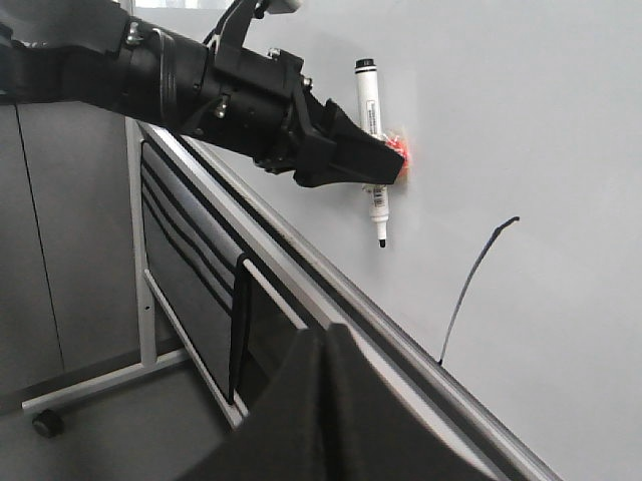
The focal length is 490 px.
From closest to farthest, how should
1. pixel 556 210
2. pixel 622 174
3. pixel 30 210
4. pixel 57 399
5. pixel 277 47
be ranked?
pixel 622 174 < pixel 556 210 < pixel 277 47 < pixel 30 210 < pixel 57 399

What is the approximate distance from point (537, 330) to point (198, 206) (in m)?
0.532

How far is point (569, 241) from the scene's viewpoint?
0.267 meters

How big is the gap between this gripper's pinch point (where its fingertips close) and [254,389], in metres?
0.655

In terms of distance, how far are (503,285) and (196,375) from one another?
1159mm

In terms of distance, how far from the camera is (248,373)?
736 mm

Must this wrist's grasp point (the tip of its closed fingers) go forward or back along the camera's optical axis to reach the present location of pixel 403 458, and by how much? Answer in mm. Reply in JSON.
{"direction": "back", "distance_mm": 53}

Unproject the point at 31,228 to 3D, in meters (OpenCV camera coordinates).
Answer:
(-0.554, -0.002, 0.935)

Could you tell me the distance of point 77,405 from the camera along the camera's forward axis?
1196mm

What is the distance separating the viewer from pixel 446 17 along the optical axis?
0.991ft

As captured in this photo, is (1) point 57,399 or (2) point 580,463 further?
(1) point 57,399

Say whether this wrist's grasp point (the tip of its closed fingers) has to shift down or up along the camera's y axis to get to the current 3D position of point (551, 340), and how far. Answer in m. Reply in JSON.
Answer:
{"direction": "down", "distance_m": 0.033}

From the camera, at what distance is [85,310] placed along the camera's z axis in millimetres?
1092

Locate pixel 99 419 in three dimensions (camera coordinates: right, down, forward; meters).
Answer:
(-0.534, 0.450, 1.175)

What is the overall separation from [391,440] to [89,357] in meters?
1.262

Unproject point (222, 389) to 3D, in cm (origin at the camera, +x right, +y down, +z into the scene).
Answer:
(-16.6, 25.8, 79.8)

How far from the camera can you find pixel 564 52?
24.9cm

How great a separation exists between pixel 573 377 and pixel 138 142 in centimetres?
83.3

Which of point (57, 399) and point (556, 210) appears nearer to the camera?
point (556, 210)

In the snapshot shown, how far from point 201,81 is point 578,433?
29.7 cm

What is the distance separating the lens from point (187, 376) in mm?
1312

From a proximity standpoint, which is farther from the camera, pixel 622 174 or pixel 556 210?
pixel 556 210

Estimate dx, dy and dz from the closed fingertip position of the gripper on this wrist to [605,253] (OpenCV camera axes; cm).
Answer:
(14.2, -2.0, 13.6)

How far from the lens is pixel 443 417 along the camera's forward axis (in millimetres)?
395

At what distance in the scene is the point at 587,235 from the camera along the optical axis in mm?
258

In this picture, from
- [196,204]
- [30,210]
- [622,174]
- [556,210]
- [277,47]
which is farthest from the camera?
[30,210]

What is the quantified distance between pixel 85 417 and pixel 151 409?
0.148 meters
